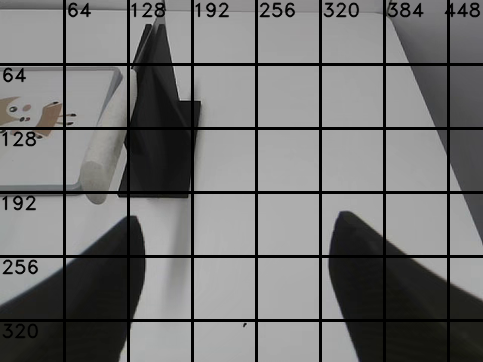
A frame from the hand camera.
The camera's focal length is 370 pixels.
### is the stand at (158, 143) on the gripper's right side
no

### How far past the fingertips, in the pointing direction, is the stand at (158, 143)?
10.6 inches

